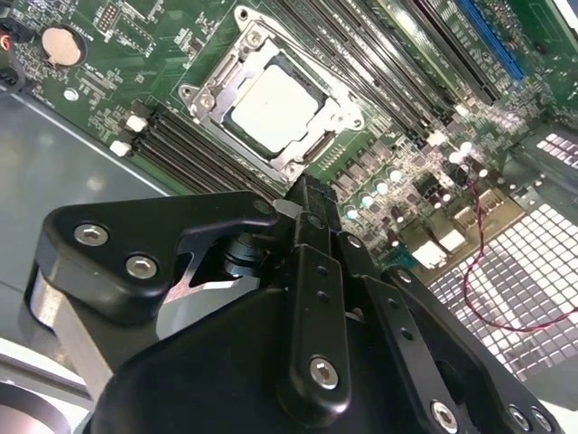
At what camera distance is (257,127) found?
0.744 ft

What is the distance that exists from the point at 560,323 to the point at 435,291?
3.22 inches

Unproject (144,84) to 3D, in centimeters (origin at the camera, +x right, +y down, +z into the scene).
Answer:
(-8.8, -8.0, 21.8)

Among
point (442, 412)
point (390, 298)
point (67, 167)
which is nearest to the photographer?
point (442, 412)

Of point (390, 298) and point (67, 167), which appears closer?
point (390, 298)

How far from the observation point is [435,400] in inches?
2.69

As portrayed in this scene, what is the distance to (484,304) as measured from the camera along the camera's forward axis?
0.736 ft

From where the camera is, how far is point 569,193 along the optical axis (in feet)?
0.699

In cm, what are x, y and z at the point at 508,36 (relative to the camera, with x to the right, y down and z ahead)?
(11.8, -9.4, 18.8)

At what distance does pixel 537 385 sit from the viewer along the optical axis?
175mm

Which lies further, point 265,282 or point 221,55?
point 221,55

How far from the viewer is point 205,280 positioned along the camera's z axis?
4.31 inches

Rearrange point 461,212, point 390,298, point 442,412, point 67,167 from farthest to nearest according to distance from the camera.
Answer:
point 461,212
point 67,167
point 390,298
point 442,412

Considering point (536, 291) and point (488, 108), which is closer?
point (536, 291)

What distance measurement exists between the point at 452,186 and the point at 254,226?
0.204m

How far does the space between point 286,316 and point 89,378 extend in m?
0.040

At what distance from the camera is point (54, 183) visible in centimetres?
24.1

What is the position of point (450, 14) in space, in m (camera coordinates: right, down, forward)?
(0.094, -0.115, 0.204)

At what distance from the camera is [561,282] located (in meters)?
0.196

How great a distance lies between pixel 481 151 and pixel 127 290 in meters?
0.255

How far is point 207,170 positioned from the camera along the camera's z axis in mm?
249

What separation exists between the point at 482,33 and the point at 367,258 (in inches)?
6.72

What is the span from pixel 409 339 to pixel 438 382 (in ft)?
0.043
